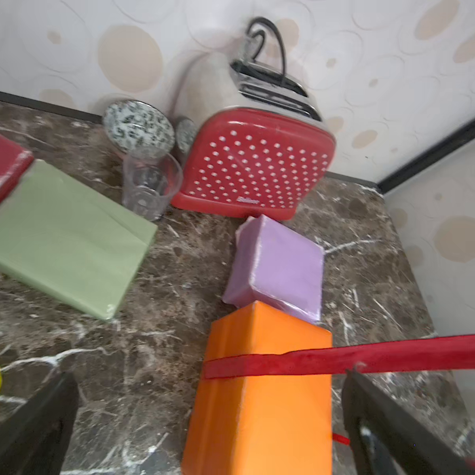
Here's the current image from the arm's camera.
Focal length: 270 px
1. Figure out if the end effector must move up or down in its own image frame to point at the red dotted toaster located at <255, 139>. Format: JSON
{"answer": "up"}
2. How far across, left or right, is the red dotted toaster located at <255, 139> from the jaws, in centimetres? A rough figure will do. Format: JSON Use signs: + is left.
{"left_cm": -7}
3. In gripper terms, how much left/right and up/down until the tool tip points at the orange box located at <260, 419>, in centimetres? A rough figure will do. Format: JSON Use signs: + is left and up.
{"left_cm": -5, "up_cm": -17}
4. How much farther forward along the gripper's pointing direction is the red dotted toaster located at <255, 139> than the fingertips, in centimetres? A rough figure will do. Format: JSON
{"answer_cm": 33}
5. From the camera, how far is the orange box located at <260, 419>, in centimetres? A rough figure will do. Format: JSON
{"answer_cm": 25}
